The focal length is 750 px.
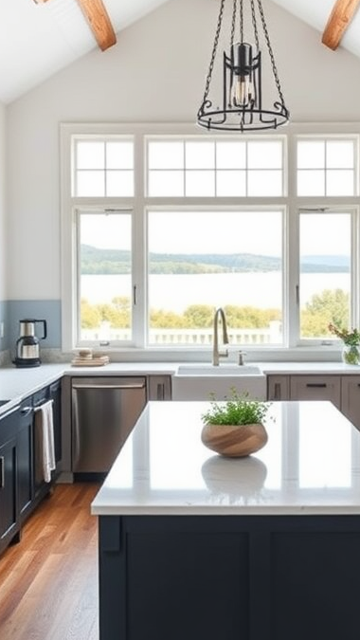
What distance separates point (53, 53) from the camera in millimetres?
5988

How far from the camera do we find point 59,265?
6.45 m

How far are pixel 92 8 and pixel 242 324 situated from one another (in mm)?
2793

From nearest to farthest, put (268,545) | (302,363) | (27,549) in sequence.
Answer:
(268,545) → (27,549) → (302,363)

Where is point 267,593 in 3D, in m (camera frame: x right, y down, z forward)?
(0.28, 0.88, 2.42)

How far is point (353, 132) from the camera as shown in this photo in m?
6.33

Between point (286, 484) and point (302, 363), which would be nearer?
point (286, 484)

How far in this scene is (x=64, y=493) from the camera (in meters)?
5.64

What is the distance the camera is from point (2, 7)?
487 centimetres

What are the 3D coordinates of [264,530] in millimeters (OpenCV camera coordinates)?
(272, 674, 2414)

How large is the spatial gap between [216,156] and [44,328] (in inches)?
82.0

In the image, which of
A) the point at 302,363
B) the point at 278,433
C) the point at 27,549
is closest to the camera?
the point at 278,433

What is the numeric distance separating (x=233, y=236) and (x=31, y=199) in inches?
69.1

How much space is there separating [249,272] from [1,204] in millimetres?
2169

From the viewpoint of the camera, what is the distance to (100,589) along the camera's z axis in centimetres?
243

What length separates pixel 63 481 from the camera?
5.90 m

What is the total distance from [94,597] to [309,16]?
4795 mm

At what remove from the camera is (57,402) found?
5.67 m

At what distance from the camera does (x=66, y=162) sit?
6399 millimetres

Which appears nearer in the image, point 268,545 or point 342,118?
point 268,545

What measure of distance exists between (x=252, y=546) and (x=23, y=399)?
251 centimetres

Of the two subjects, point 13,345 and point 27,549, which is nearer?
point 27,549

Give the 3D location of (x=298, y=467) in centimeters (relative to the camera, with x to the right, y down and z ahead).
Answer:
(43, 53, 272)
